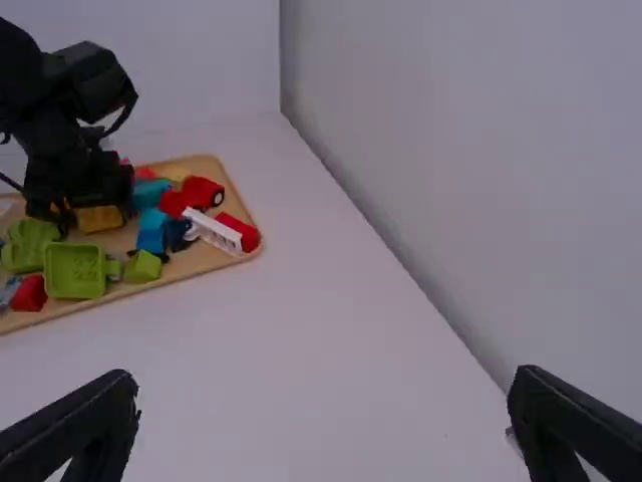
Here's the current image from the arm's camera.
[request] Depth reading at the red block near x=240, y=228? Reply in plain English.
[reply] That's 0.537 metres.
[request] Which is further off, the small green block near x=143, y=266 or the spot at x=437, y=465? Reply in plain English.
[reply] The small green block near x=143, y=266 lies farther out.
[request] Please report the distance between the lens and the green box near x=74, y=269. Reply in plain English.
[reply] The camera is 0.471 metres from the green box near x=74, y=269.
